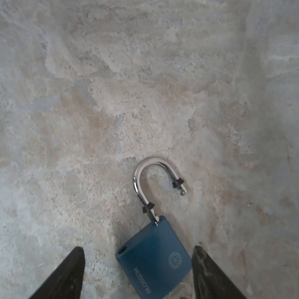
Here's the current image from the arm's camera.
Q: Give the distance from the end effector fingertips to the unlatched steel shackle at (136, 180). Measure in centimeters. Tell me briefly.
A: It measures 5 centimetres.
